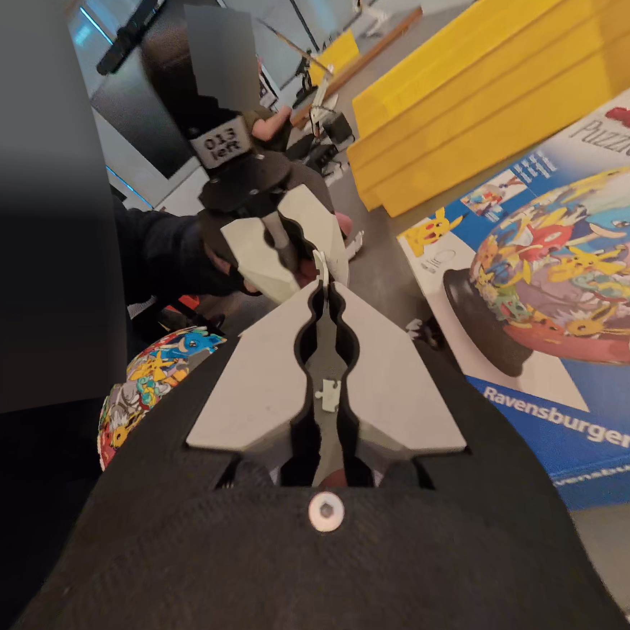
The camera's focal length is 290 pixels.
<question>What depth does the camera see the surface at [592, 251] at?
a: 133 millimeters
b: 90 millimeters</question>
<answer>a</answer>
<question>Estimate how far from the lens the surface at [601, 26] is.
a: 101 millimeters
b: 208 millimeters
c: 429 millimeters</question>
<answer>b</answer>
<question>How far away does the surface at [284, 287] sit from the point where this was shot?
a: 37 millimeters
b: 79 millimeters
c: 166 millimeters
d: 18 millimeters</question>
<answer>c</answer>
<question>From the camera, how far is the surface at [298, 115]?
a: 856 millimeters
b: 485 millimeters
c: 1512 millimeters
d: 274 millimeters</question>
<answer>c</answer>
